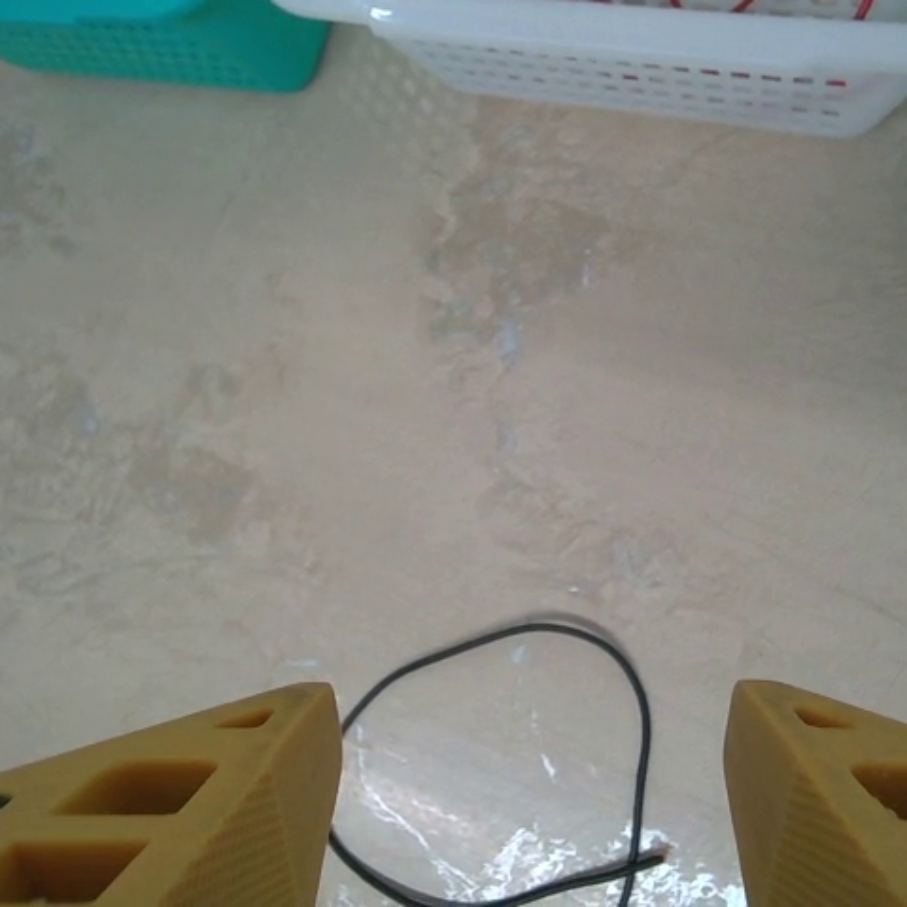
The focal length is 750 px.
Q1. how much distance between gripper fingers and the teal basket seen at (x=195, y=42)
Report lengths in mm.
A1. Approx. 331 mm

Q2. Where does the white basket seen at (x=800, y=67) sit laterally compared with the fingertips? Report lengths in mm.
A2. Right 73 mm

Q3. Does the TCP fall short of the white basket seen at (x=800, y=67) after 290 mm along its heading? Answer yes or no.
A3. No

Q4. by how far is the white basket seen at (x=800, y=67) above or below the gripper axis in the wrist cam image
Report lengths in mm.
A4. Up 75 mm

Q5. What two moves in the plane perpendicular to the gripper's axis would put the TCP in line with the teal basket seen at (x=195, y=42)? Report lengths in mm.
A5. Left 145 mm, up 86 mm

